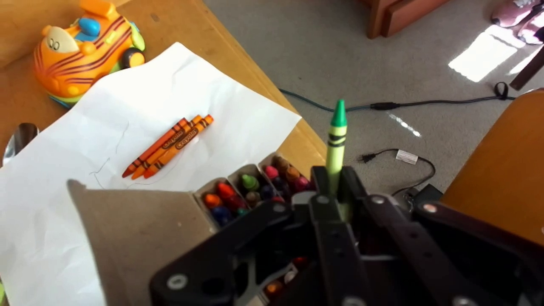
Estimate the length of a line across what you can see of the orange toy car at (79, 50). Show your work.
True span ≈ 11.3 cm
Edges: (36, 77), (129, 21)
Span in pixels = √((129 - 36)² + (77 - 21)²) = 109 px
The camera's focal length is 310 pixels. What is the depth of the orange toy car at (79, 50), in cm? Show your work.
Depth = focal length × true span / span in pixels = 310 × 11.3 / 109 = 32.1 cm
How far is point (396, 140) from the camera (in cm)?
110.4
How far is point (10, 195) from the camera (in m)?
0.313
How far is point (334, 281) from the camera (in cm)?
7.5
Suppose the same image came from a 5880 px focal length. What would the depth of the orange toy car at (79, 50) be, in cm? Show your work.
Depth = focal length × true span / span in pixels = 5880 × 11.3 / 109 = 609.6 cm
